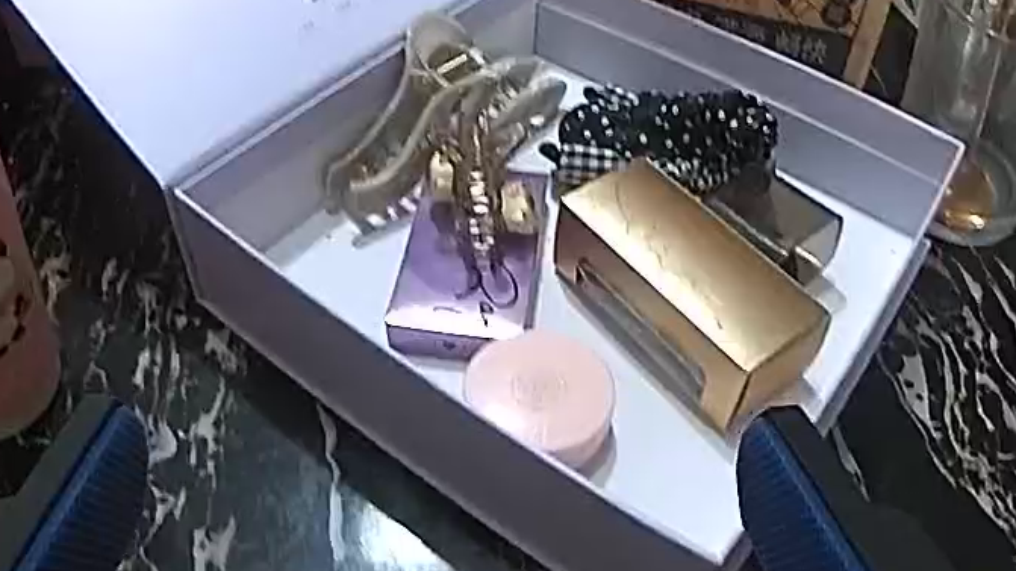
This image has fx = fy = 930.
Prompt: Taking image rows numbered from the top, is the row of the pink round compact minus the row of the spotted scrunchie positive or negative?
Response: positive

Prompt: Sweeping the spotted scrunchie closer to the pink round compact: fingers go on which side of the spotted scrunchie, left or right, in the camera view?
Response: right

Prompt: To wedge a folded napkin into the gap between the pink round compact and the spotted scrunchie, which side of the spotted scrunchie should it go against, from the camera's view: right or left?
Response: left

